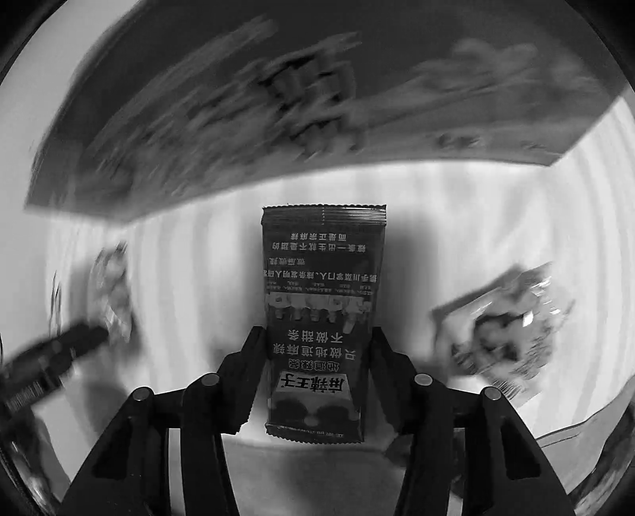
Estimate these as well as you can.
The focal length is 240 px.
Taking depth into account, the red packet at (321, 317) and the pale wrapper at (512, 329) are 93 millimetres apart.
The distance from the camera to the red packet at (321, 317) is 101 millimetres.
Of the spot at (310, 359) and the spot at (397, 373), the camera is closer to the spot at (397, 373).
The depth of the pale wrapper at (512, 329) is 89 millimetres.
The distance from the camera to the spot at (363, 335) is 99 millimetres.
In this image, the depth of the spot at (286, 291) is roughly 101 millimetres.
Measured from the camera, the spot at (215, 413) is 61 millimetres away.
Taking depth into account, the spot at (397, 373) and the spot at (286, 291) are 54 millimetres apart.
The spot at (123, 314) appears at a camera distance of 155 millimetres.
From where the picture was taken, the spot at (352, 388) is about 100 millimetres away.
